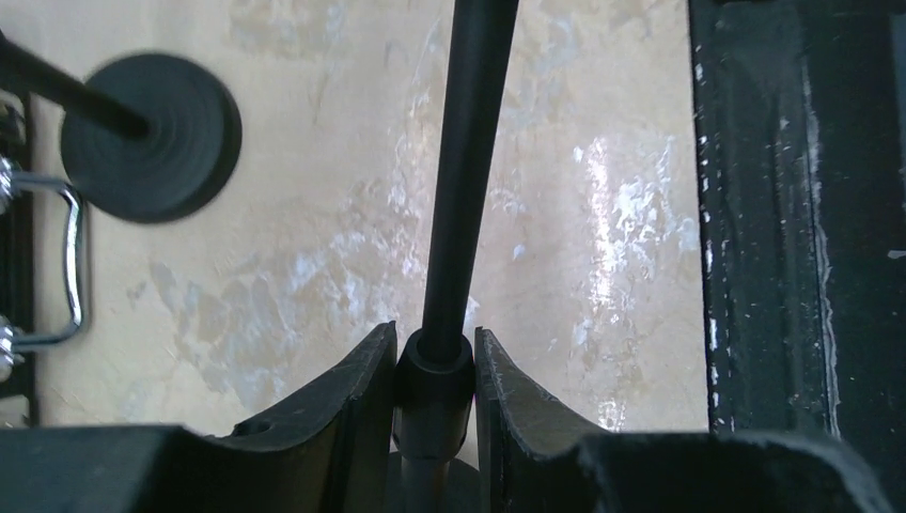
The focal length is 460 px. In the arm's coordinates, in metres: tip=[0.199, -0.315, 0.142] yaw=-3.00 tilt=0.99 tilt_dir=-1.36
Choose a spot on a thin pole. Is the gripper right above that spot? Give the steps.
Thin pole: at (27, 68)
Where the gripper would land: (435, 335)
Error right in the image ≈ -0.189 m
Error up in the image ≈ 0.115 m
Image right, in the arm's axes = (cos(yaw), sin(yaw)) = (cos(-3.00), sin(-3.00)) = (-0.990, -0.141)
Image up, in the arm's axes = (-sin(yaw), cos(yaw)) = (0.141, -0.990)
Move = error right · image right + error up · image up = -0.189 · (-0.990, -0.141) + 0.115 · (0.141, -0.990) = (0.203, -0.087) m
New position = tip + move = (0.199, -0.315) + (0.203, -0.087) = (0.402, -0.402) m
Length of the move = √(0.203² + (-0.087)²) = 0.221 m
Lined up (within 0.02 m)? 0.221 ≥ 0.02, so no
